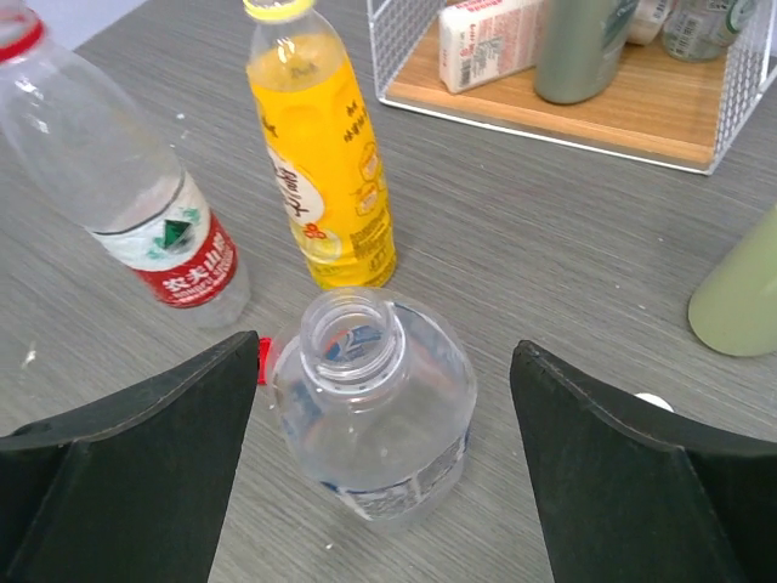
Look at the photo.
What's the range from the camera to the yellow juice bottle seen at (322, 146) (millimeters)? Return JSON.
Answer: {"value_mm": 237}
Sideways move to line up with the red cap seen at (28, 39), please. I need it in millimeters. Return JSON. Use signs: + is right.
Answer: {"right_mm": -136}
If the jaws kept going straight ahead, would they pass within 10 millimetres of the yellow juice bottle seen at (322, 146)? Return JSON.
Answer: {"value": false}
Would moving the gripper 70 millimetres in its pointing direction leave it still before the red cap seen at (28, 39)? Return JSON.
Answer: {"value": true}
